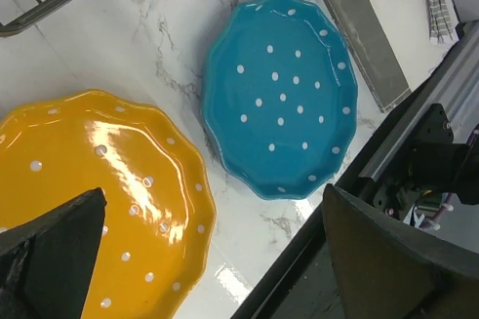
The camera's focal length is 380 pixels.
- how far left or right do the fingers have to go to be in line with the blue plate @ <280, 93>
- right 66 mm
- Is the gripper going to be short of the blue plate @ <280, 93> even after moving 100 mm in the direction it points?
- yes
